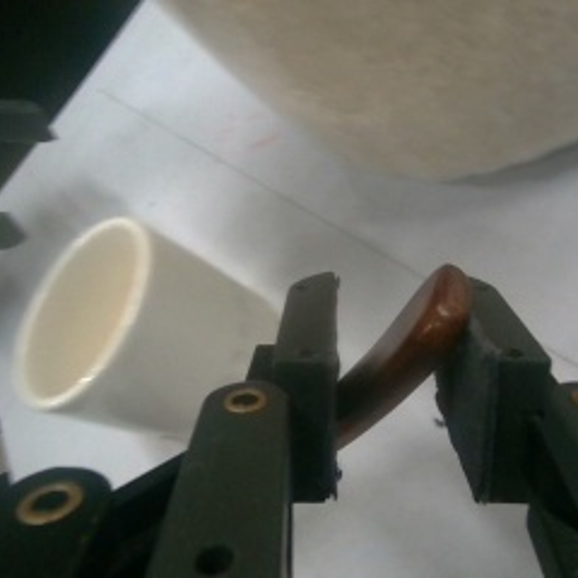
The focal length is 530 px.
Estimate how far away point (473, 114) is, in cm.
13.1
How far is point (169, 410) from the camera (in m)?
0.16
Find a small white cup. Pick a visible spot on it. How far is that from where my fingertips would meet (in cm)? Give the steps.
Where the fingertips would meet: pixel (382, 318), depth ≈ 11.2 cm
Small white cup: pixel (145, 328), depth ≈ 14.3 cm
Forward = object depth − fingertip depth = 14.3 − 11.2 = 3.1 cm
Right of the fingertips ≈ -6.2 cm
Down from the fingertips ≈ 0.5 cm
Distance = √(forward² + right² + down²) = √(3.1² + (-6.2)² + 0.5²) = 6.9 cm
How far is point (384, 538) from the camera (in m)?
0.15
